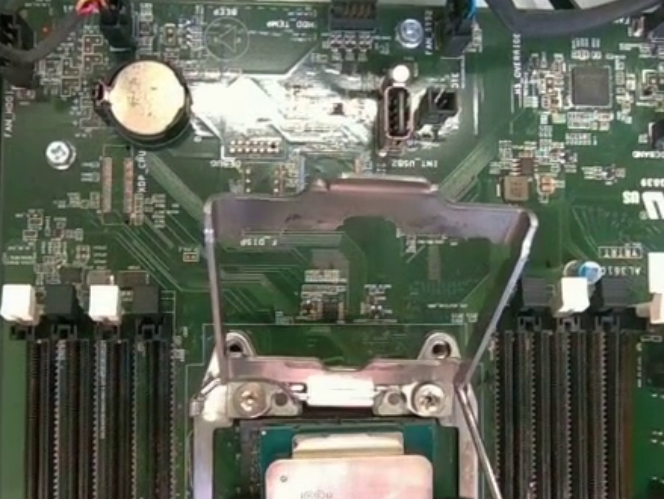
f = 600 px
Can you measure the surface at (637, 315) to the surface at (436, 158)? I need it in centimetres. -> About 6.7 centimetres
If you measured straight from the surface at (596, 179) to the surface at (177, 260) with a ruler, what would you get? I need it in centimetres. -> About 11.8 centimetres
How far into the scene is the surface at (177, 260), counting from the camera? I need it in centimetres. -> About 16.0 centimetres
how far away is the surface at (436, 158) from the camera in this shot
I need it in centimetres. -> About 16.9 centimetres
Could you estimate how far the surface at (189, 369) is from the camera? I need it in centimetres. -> About 15.6 centimetres
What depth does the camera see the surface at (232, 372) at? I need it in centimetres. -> About 15.6 centimetres
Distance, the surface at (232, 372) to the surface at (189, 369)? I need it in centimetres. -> About 1.1 centimetres
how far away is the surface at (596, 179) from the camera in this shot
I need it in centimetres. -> About 17.2 centimetres
